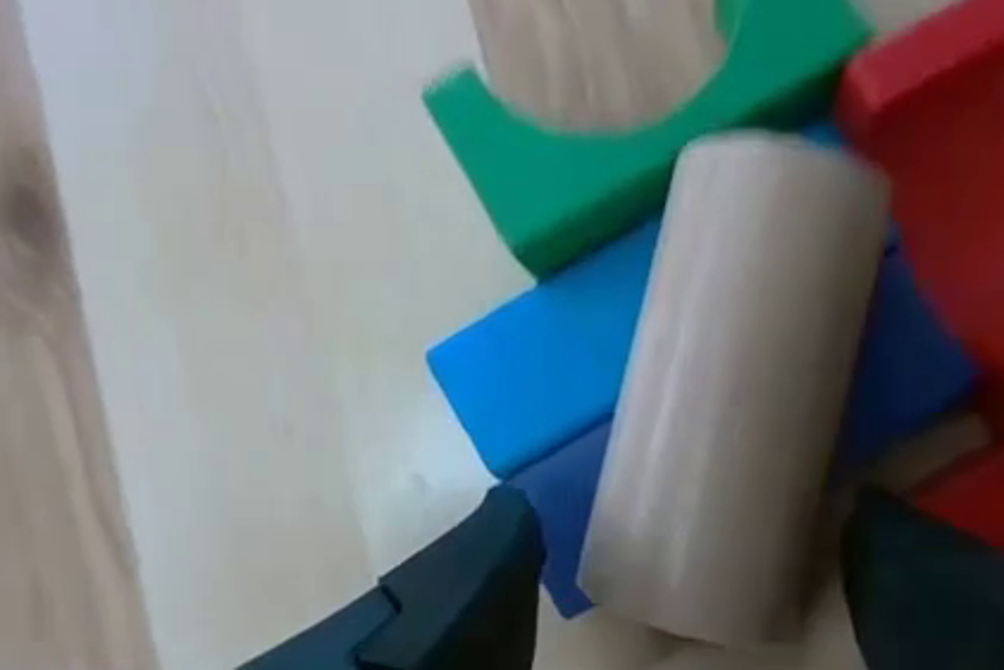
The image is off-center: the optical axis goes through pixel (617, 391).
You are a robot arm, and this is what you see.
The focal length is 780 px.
Input: Locate the tan cylinder in 3D relative to the camera. Output x, y, z in millimeters, where the axes are x right, y down, z forward.
Output: (14, 0, 93)
